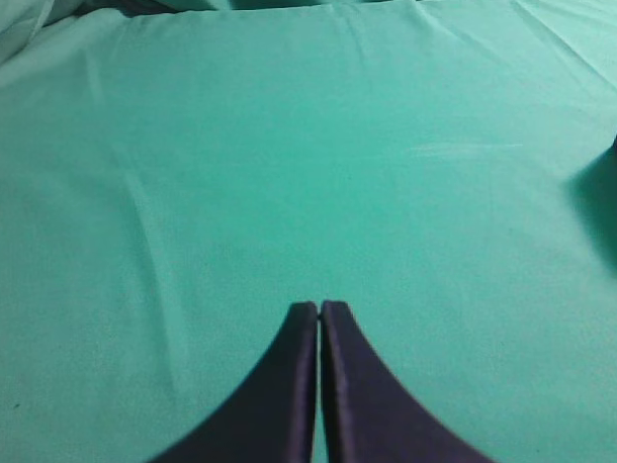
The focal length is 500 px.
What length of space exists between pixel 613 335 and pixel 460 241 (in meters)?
0.095

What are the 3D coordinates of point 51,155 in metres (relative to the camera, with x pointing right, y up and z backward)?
(-0.206, 0.061, -0.401)

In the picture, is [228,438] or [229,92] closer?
[228,438]

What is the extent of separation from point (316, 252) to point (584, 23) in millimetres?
435

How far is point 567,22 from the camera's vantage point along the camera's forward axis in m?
0.534

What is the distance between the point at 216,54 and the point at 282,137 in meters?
0.169

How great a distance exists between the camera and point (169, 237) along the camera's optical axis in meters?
0.337

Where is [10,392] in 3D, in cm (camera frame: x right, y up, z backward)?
(-15.4, -8.3, -26.4)

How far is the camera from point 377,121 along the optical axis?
0.414 m

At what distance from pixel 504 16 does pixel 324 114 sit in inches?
10.72

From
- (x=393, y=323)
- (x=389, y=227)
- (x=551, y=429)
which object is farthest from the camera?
(x=389, y=227)

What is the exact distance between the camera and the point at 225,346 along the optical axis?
0.274 meters

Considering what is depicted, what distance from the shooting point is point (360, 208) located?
342mm

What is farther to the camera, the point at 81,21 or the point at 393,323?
the point at 81,21

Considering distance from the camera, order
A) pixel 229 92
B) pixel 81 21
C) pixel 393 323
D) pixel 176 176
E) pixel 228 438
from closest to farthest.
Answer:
1. pixel 228 438
2. pixel 393 323
3. pixel 176 176
4. pixel 229 92
5. pixel 81 21

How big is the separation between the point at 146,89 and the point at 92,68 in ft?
0.248

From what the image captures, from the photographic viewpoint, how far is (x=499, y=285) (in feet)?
0.956

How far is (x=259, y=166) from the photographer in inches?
15.08

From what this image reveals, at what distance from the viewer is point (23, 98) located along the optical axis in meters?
0.461

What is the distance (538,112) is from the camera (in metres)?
0.416

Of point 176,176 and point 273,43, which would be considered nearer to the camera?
point 176,176

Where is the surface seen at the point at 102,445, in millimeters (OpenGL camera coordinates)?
(-97, -101, -242)

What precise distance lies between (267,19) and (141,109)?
204 mm
